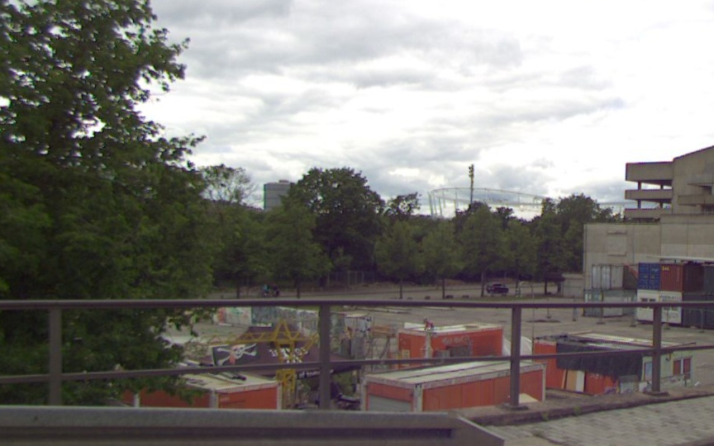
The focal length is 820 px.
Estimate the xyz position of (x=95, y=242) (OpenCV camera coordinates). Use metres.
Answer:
(-4.49, 0.35, 15.35)

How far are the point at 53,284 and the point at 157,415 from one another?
10659 mm

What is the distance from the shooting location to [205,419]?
25.4 meters

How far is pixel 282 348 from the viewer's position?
31.6 meters

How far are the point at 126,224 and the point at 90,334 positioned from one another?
2.70m

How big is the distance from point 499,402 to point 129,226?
1375 cm

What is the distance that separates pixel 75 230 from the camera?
50.9ft

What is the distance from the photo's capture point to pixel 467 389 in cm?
2430

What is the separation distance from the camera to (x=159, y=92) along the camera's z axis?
745 inches

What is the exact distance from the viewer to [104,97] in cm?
1687

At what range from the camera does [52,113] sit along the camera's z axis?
16950 millimetres

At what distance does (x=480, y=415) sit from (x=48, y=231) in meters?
13.3

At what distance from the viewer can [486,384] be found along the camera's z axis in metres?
24.9

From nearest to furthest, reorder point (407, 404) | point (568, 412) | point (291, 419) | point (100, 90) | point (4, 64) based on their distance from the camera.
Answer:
point (100, 90), point (4, 64), point (407, 404), point (291, 419), point (568, 412)

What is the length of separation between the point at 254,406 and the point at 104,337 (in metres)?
10.8

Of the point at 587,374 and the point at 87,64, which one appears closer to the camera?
the point at 87,64

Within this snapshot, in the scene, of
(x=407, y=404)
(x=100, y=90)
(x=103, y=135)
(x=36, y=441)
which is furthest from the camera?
(x=36, y=441)

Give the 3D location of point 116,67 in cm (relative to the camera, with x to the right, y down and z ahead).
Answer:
(-448, -284, 1687)

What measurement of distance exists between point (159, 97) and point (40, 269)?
4242 mm

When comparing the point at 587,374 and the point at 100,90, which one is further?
the point at 587,374

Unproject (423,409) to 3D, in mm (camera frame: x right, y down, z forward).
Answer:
(1932, 5112, 23161)

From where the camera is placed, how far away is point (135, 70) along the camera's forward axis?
18632 mm

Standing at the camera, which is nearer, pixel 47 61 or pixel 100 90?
pixel 100 90
